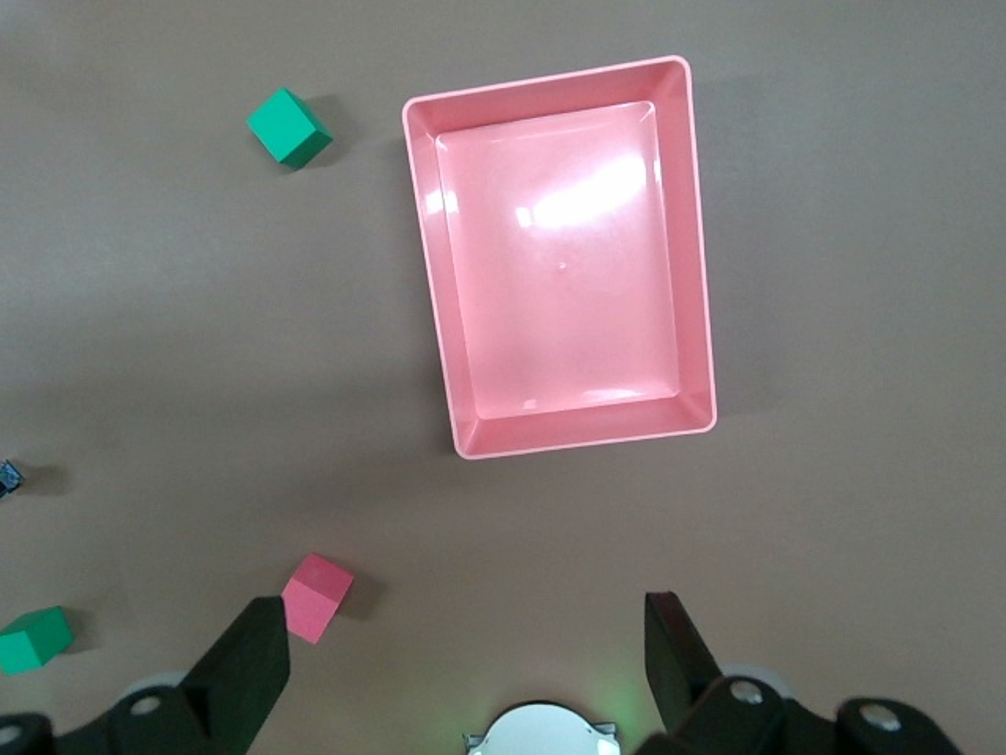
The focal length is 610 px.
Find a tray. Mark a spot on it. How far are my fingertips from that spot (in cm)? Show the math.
Where the fingertips would meet: pixel (466, 601), depth: about 16.4 cm
Tray: pixel (700, 252), depth: about 52.6 cm
Ahead = object depth - fingertip depth = 52.6 - 16.4 = 36.2 cm
Right of the fingertips: about 17.9 cm
Down from the fingertips: about -17.0 cm
Total distance = sqrt(ahead^2 + right^2 + down^2) = sqrt(36.2^2 + 17.9^2 + (-17.0)^2) = 43.8 cm
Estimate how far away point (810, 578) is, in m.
0.682
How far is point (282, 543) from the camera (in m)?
0.708
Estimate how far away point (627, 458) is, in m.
0.664
